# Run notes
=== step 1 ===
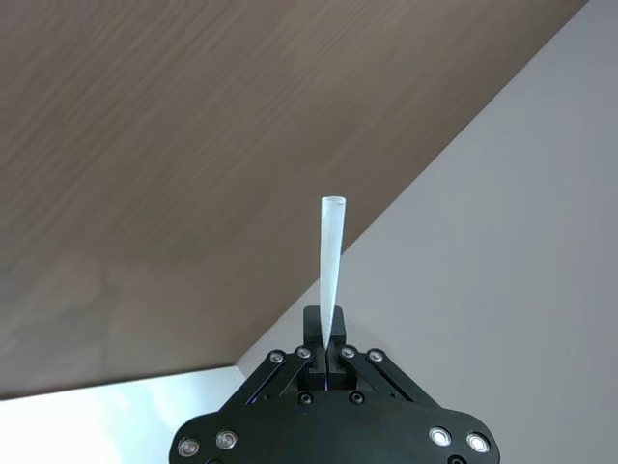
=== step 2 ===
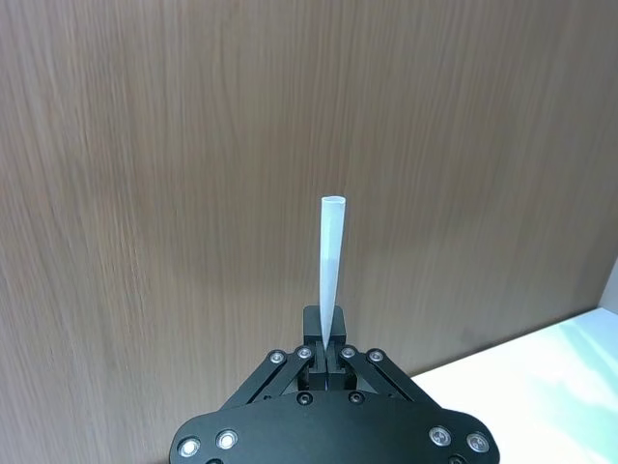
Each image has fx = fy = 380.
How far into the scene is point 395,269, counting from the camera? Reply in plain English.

The camera is 36.9 cm from point 395,269.

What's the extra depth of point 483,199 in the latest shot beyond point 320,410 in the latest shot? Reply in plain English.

It's 27.2 cm deeper.

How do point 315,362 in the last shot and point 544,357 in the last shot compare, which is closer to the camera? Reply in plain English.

Point 315,362 in the last shot, I think.

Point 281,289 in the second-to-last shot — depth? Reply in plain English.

Depth: 55.3 cm.

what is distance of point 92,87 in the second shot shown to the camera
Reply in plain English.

Close to 20.7 cm.

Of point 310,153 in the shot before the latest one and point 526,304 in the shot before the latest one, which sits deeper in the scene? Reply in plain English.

Point 526,304 in the shot before the latest one is more distant.

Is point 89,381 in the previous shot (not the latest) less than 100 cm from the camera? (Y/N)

Y

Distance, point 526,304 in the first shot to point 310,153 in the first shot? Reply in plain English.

The distance is about 32.3 cm.

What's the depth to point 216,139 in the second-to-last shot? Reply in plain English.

Maybe 29.3 cm.

